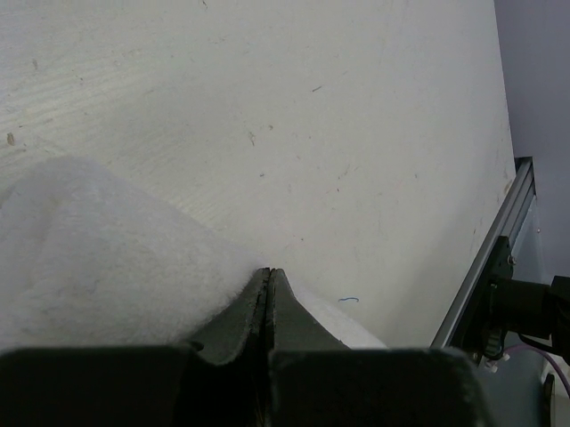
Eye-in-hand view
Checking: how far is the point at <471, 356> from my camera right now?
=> Somewhere near 39.3 centimetres.
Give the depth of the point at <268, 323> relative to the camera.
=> Approximately 8.8 centimetres.
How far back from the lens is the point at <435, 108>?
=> 33.6 centimetres, roughly.
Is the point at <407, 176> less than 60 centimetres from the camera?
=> yes
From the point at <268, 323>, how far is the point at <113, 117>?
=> About 10.3 centimetres.
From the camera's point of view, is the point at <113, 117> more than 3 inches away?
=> yes
